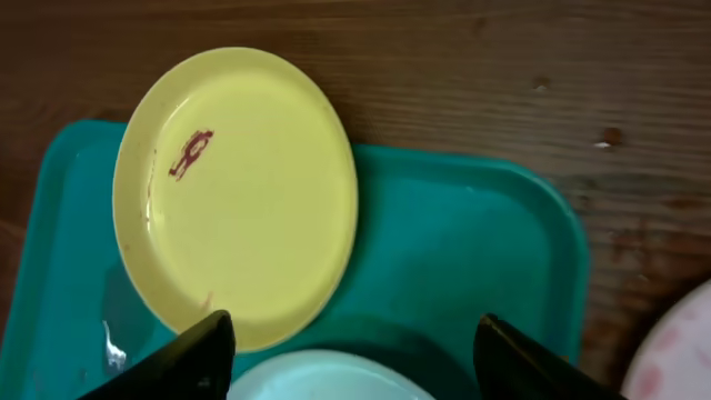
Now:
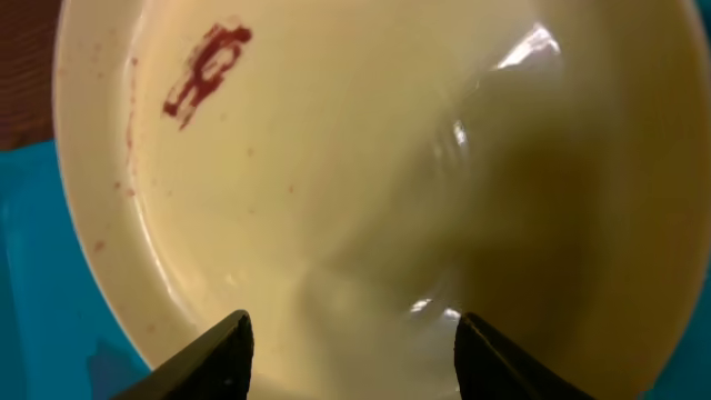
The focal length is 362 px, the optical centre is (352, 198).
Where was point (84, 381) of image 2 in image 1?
[101, 280]
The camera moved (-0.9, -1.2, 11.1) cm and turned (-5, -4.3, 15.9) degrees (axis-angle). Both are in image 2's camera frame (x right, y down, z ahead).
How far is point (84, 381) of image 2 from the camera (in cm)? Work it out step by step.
Same point in image 1: (101, 280)
Lens distortion: small
With the camera's turn undone = (101, 280) rotated by (5, 4.3, -15.9) degrees = (169, 302)
Shift in x = 169 - 84 = 85 px
Pixels from centre = 169 - 352 = -183 px
Depth = (focal length * move right - pixels from centre * move ahead) / shift = (362 * (-0.9) - (-183) * 11.1) / 85 = (-325.8 - (-2031.3)) / 85 = 1705.5 / 85 = 20.1 cm
